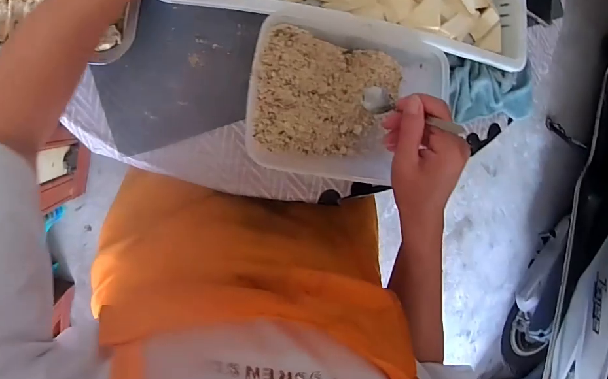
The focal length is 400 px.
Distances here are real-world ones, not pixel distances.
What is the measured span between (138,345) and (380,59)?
36.4cm

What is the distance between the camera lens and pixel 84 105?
0.38 m

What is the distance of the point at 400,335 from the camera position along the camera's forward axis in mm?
307

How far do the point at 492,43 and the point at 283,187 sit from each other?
339mm

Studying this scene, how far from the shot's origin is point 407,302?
15.33 inches

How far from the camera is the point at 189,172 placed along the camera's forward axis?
0.43m

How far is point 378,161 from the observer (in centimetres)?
46.3

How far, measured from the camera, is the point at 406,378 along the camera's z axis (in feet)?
0.88

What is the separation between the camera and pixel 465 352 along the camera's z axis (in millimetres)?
1435

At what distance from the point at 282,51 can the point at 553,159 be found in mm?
1381

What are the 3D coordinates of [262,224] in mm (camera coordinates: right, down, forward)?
(-47, 40, 461)

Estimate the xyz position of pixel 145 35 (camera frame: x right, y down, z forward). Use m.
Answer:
(-0.166, -0.166, 0.385)

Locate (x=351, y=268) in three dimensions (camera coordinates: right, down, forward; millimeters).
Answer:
(60, 95, 479)

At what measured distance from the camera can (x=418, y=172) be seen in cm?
34.6

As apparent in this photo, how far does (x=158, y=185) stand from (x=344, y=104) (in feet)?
0.77

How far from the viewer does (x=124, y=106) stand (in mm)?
396
